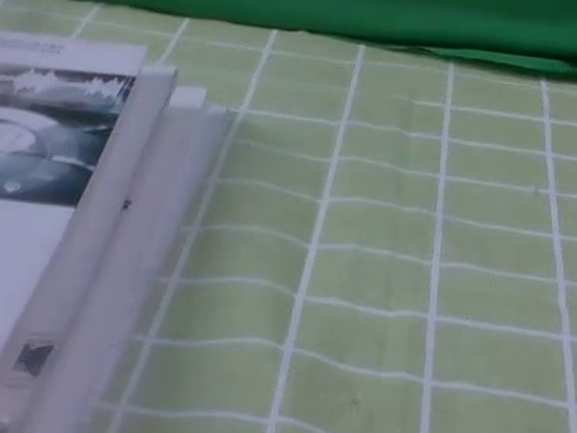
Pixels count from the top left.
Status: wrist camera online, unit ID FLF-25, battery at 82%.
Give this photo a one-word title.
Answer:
Tablecloth
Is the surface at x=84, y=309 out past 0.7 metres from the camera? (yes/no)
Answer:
No.
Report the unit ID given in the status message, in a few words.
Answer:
FLF-25
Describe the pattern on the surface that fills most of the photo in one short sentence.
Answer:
It has a grid of thin white lines on a pale green background.
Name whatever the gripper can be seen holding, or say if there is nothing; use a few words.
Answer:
nothing that can be seen
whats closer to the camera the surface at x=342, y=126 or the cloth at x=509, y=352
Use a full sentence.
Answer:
The nearer to the camera, of the surface at x=342, y=126 and the cloth at x=509, y=352, is the cloth at x=509, y=352.
